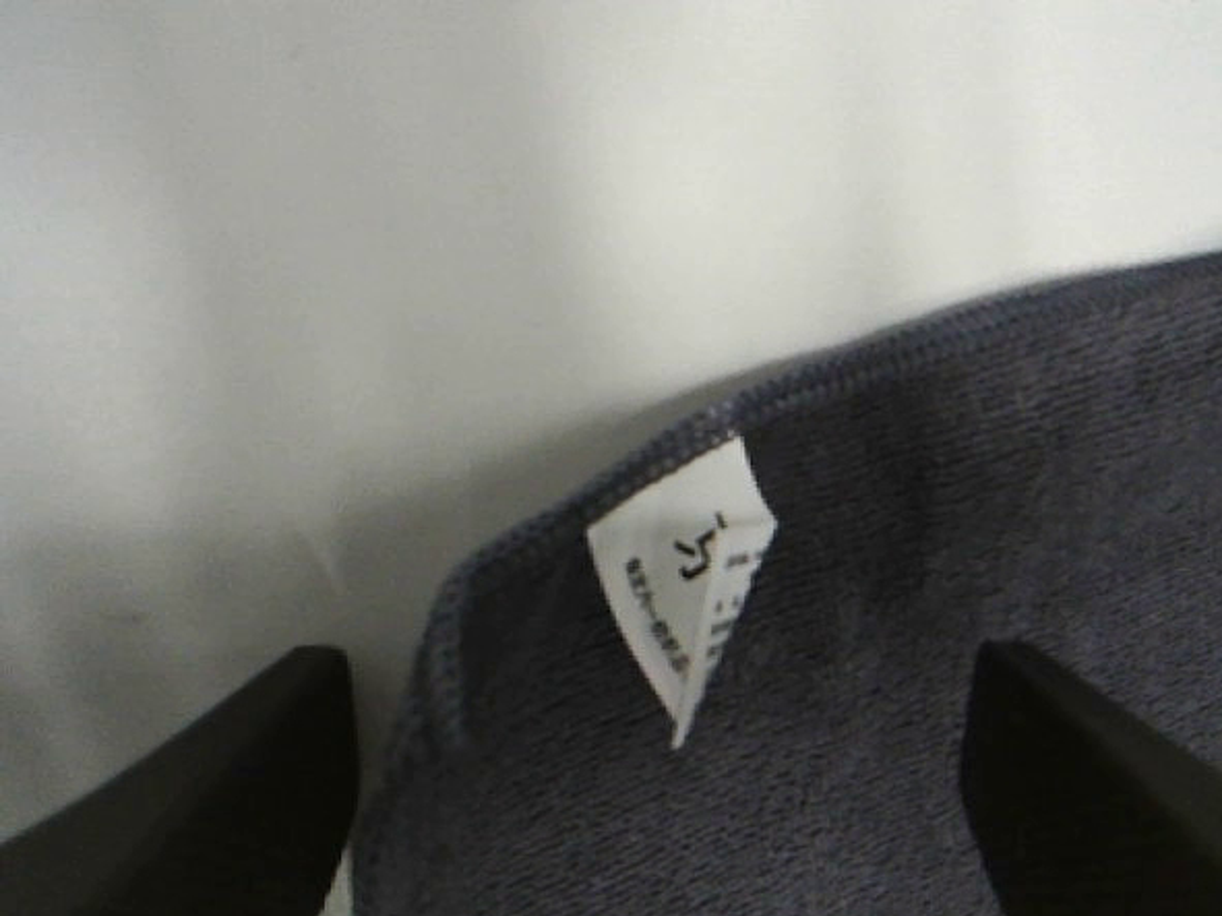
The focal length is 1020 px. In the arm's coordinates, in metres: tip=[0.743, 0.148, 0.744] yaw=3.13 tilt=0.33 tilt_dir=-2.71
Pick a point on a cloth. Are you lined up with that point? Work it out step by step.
Cloth: at (1072, 466)
Spot straight below the gripper: (649, 708)
Gap right in the image: about 0.067 m
Gap up in the image: about 0.025 m
Image right, in the arm's axes = (cos(yaw), sin(yaw)) = (cos(3.13), sin(3.13)) = (-1.000, 0.012)
Image up, in the arm's axes = (-sin(yaw), cos(yaw)) = (-0.012, -1.000)
Move = gap right * image right + gap up * image up = 0.067 * (-1.000, 0.012) + 0.025 * (-0.012, -1.000) = (-0.067, -0.024) m
Goal = tip + move = (0.743, 0.148) + (-0.067, -0.024) = (0.676, 0.124) m
Length of the move = sqrt((-0.067)^2 + (-0.024)^2) = 0.071 m
Lined up (within 0.02 m)? 0.071 >= 0.02, so no
